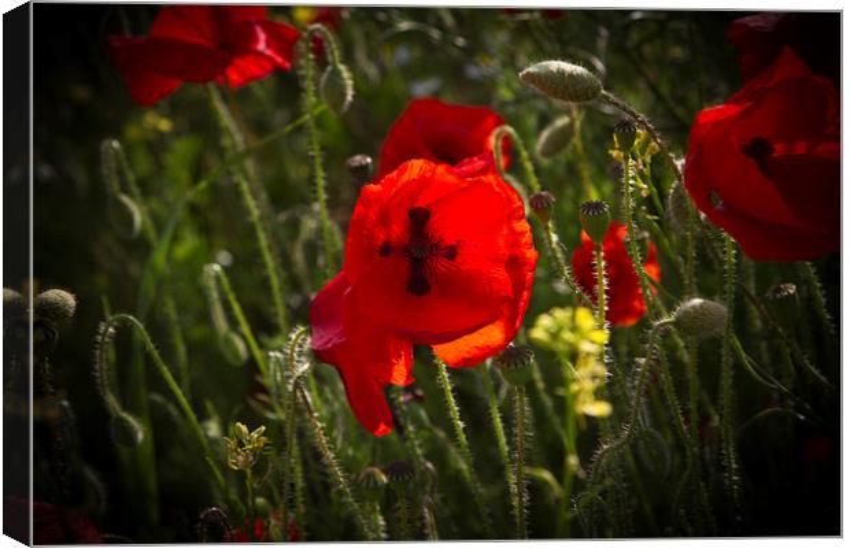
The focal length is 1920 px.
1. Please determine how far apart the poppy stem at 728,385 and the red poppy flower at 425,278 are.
roughly 98mm
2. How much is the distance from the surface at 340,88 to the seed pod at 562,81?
roughly 92mm
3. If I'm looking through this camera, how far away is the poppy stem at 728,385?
roughly 552mm
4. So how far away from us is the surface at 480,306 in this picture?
roughly 507mm
